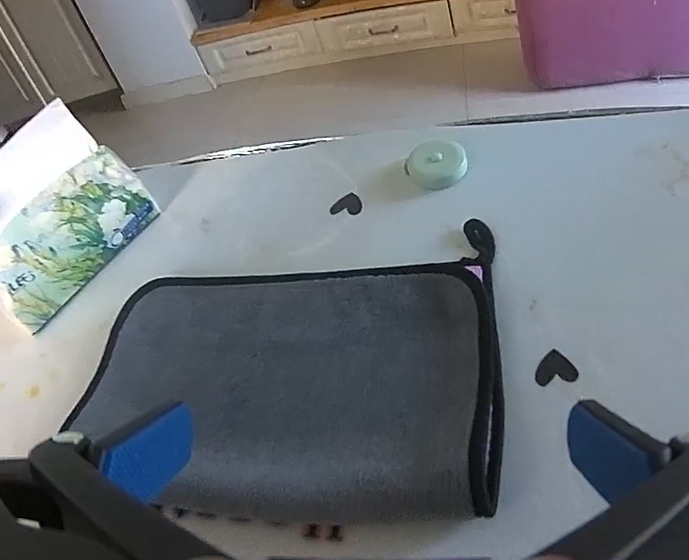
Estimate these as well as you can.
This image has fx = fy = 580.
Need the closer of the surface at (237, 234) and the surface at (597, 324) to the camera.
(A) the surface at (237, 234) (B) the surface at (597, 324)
(B) the surface at (597, 324)
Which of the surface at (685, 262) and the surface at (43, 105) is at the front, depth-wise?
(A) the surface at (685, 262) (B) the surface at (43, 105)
(A) the surface at (685, 262)
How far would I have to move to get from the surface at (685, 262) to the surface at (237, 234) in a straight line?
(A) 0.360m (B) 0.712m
(A) 0.360m
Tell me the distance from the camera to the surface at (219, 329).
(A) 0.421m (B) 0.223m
(A) 0.421m
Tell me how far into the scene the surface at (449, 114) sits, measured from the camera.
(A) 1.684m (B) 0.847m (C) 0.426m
(A) 1.684m
